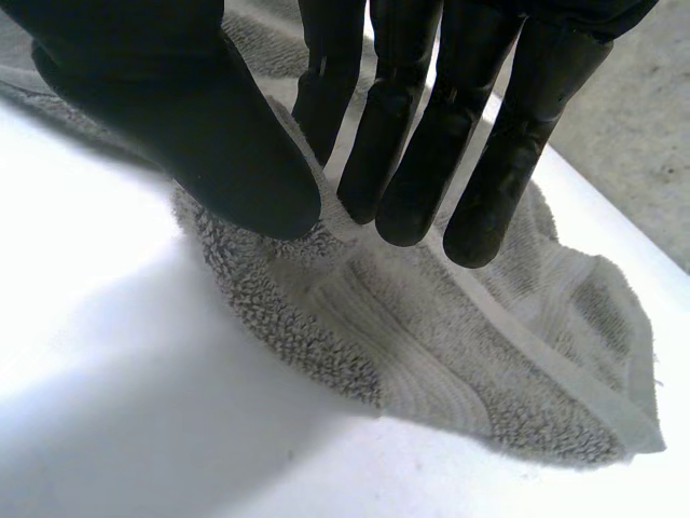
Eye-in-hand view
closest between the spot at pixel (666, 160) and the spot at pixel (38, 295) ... The spot at pixel (38, 295).
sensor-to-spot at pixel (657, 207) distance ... 58 cm.
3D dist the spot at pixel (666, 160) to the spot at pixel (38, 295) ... 70 cm.
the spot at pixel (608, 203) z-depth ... 61 cm.
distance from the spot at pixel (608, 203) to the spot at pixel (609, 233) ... 11 cm.
